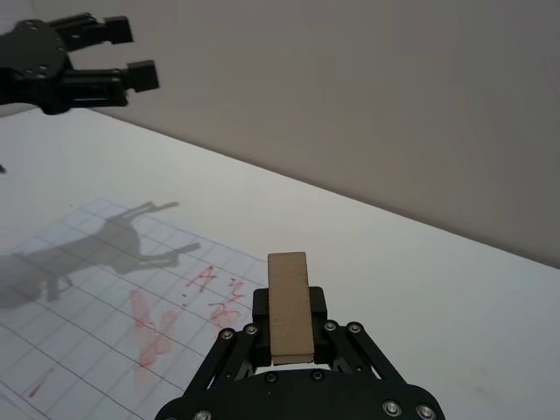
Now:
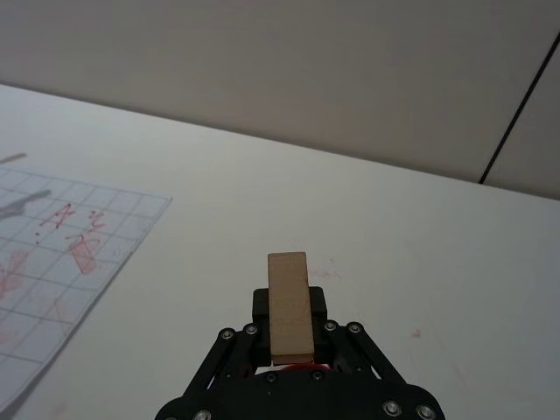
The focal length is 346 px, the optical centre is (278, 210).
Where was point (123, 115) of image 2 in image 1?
[258, 177]
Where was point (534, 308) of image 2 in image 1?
out of view
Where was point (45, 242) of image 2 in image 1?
[191, 306]
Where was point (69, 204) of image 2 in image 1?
[211, 266]
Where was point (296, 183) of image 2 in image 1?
[435, 276]
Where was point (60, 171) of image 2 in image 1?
[203, 230]
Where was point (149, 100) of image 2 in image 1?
[282, 163]
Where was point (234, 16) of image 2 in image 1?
[389, 100]
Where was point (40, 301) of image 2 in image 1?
[187, 372]
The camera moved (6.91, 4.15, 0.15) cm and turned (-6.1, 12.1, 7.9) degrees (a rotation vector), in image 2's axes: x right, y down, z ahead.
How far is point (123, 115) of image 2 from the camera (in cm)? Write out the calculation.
Same point in image 1: (258, 177)
Lens distortion: small
Without the rotation = (258, 177) rotated by (6.1, -12.1, -7.9) degrees = (175, 146)
Parallax in x = 175 - 123 = 52 px
Pixels from centre = 175 - 278 = -103 px
Depth = (focal length × move right - pixels from centre × move ahead) / parallax = (346 × 6.91 - (-103) × 0.15) / 52 = (2390.86 - (-15.45)) / 52 = 2406.31 / 52 = 46.3 cm
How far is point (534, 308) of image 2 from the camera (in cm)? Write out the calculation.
Same point in image 1: out of view, so can't triangulate
Depth ≈ 27.7 cm
